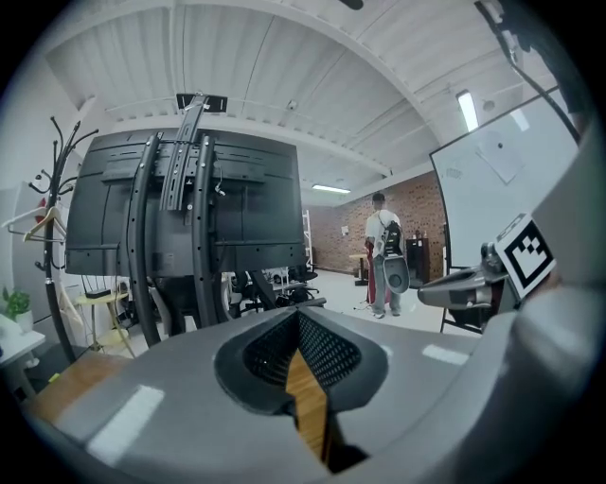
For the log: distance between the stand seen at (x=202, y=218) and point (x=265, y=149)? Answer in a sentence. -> The vector from the stand seen at (x=202, y=218) to point (x=265, y=149) has a length of 46.9 centimeters.
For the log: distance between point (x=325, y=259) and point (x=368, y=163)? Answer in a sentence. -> The vector from point (x=325, y=259) to point (x=368, y=163) has a length of 331.9 centimeters.
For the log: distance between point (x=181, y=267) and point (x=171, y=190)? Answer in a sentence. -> The vector from point (x=181, y=267) to point (x=171, y=190) has a length of 25.1 centimeters.
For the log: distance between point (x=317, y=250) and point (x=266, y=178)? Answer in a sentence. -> The vector from point (x=317, y=250) to point (x=266, y=178) has a length of 474.6 centimeters.
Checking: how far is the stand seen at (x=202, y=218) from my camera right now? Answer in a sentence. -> The camera is separated from the stand seen at (x=202, y=218) by 36.3 centimeters.
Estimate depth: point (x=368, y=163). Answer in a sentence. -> Point (x=368, y=163) sits 266.2 centimeters from the camera.
